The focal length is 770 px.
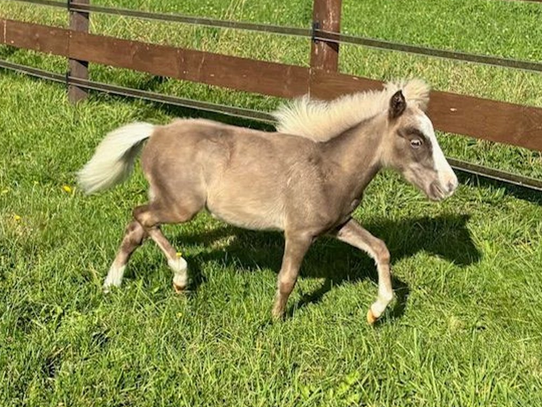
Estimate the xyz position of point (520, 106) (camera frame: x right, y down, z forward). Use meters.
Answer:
(1.68, -0.65, 5.17)

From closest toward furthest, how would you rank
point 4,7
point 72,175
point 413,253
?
point 413,253 < point 72,175 < point 4,7

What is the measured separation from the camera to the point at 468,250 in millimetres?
5125

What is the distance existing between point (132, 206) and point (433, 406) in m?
2.91

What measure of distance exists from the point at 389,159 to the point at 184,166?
45.0 inches

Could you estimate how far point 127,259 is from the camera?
4523 mm

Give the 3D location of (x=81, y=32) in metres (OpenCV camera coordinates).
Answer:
(-1.98, -1.78, 8.01)

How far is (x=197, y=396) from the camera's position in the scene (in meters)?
3.50

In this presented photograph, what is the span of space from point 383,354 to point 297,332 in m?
0.48

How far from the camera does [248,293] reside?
4.47 m

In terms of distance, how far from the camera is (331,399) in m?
3.50

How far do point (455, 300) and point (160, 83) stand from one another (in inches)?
194

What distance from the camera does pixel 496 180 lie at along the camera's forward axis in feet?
19.3

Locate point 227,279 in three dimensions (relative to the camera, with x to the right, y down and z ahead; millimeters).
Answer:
(-254, 445, 4544)

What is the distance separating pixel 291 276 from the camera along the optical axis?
4.20 meters

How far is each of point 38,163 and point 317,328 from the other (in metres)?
3.22

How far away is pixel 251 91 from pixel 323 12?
0.93m

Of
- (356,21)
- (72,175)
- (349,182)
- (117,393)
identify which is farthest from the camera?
(356,21)

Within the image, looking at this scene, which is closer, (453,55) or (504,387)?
(504,387)

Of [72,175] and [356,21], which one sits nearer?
[72,175]

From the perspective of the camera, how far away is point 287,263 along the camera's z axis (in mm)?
4240

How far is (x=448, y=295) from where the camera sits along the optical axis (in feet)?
15.0

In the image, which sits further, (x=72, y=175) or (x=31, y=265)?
(x=72, y=175)
